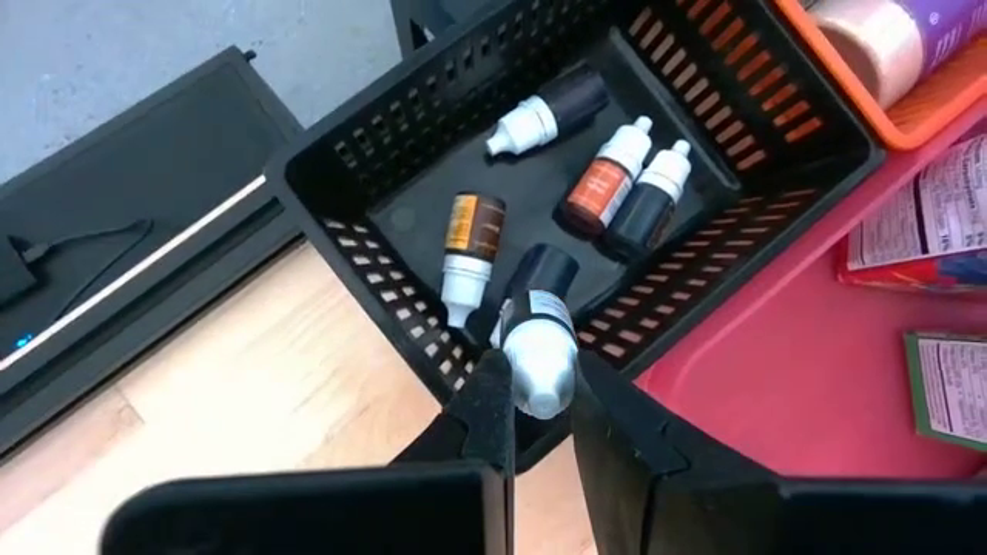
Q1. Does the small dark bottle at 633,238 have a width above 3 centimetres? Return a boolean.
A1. false

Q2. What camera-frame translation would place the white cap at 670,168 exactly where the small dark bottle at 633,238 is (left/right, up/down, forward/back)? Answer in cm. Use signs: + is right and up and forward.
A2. (-1.5, -2.6, -0.5)

